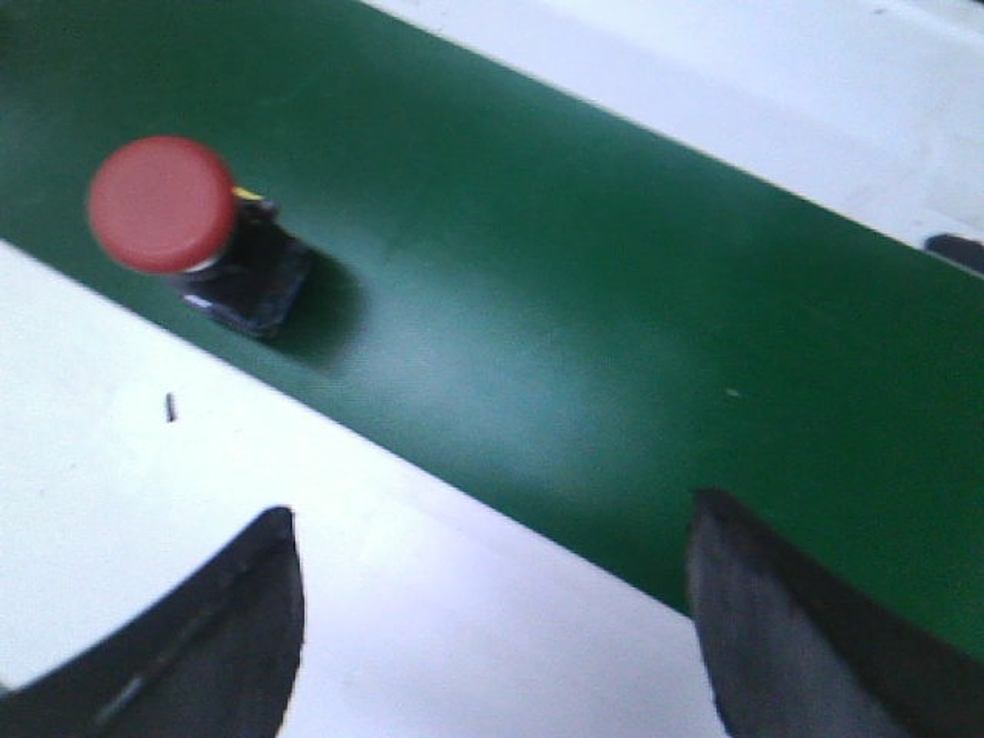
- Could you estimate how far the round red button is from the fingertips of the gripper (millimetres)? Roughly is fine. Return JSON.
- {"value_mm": 124}
